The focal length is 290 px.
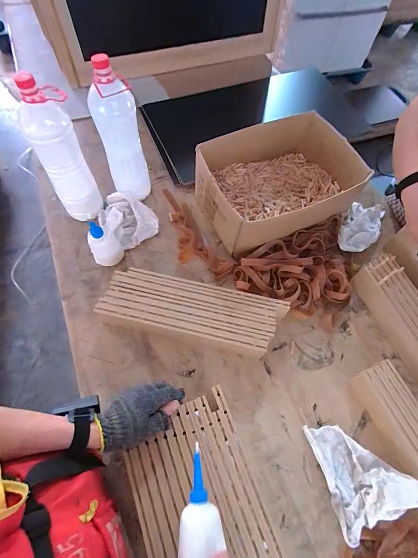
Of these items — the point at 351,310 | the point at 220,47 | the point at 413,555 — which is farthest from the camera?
the point at 220,47

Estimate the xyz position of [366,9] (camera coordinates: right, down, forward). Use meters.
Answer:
(1.062, -1.790, 2.014)

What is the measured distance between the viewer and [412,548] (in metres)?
0.45

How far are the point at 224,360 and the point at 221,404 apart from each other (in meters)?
0.11

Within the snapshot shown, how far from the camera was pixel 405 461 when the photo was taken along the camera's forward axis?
0.50 m

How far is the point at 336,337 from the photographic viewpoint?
628 millimetres

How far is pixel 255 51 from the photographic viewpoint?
1.12m

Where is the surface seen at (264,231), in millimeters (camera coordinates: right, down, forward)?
(124, -100, 639)

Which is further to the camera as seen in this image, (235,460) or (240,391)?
(240,391)

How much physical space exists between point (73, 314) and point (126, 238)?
0.22 meters

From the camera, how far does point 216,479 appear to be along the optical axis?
1.449 feet

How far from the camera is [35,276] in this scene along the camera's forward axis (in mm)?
1577

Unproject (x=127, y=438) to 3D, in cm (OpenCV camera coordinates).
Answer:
(-12.1, 24.2, 41.8)

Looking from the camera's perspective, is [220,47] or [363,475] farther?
[220,47]

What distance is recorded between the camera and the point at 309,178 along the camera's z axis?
31.11 inches

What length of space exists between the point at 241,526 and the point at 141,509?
0.15 metres

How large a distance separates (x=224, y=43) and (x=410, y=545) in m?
1.45

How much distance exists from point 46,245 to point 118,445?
158.1 centimetres

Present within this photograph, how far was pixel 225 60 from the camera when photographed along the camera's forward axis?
3.627 ft

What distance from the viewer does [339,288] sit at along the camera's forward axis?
0.65m

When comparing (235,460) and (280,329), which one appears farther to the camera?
(280,329)

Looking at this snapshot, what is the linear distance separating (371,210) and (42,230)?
1.72 metres

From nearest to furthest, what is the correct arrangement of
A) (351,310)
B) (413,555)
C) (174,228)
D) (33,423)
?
(33,423)
(413,555)
(351,310)
(174,228)
